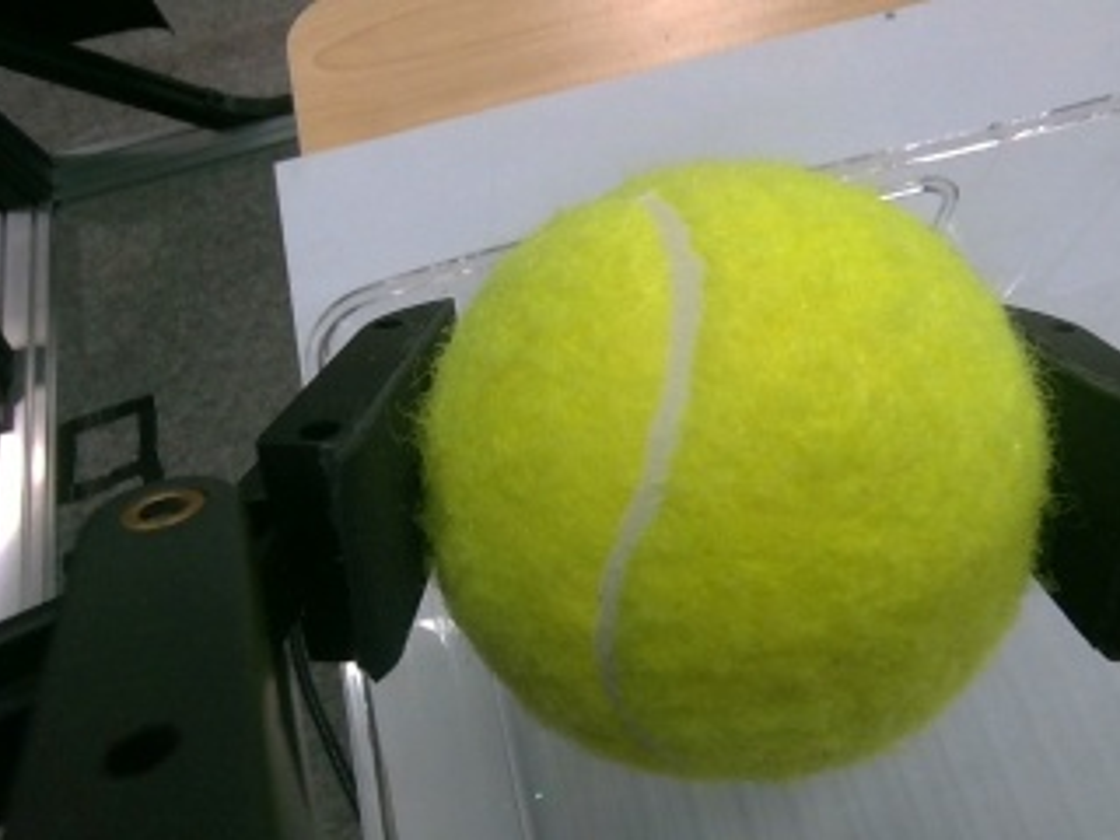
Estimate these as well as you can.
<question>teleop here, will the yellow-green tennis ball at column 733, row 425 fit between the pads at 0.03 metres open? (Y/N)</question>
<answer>N</answer>
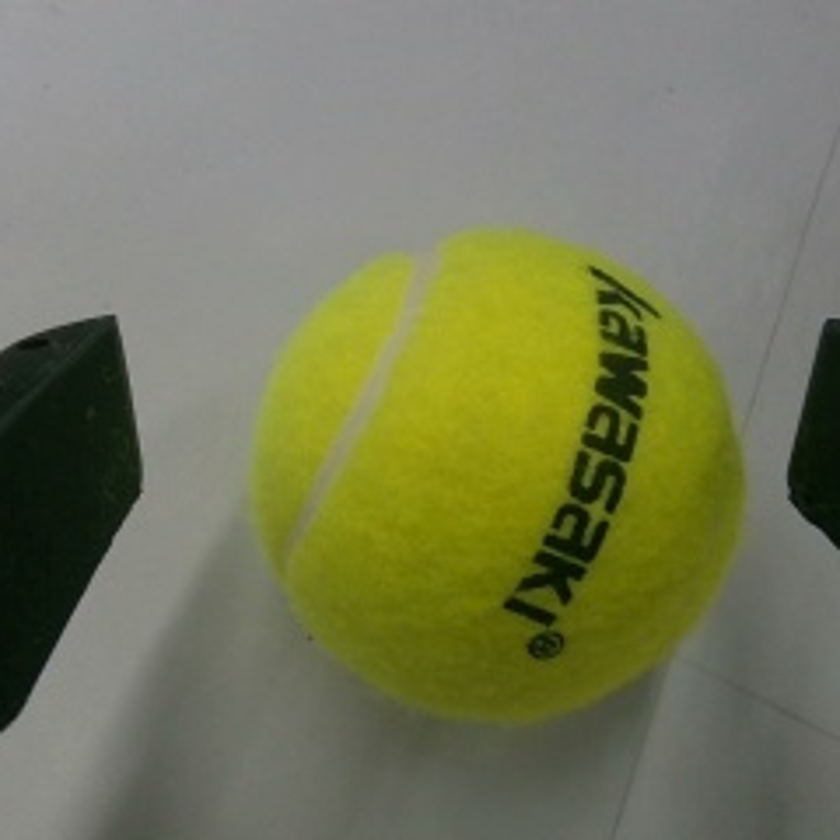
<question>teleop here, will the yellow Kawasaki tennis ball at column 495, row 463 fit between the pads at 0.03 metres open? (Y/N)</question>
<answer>N</answer>
